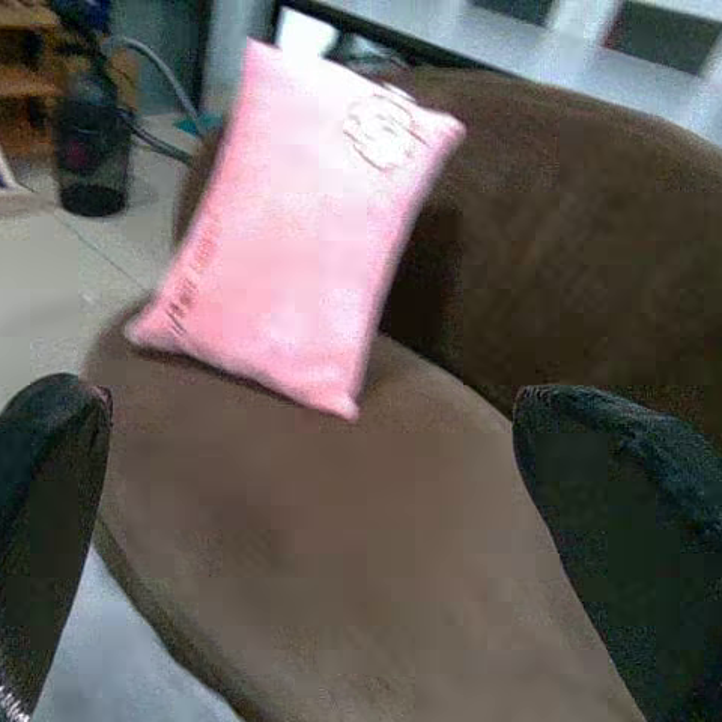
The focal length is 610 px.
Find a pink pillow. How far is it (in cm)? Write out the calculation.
Pixel: (295, 250)
Edges: (240, 376), (356, 74)
Span in the image = √((356 − 240)² + (376 − 74)²) = 324 px
Physical span ≈ 36.6 cm
Depth = focal length × physical span ÷ span in the image = 610 × 36.6 ÷ 324 = 68.9 cm
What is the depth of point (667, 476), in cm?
6.8
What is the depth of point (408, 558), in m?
0.558
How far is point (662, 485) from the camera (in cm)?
6.7
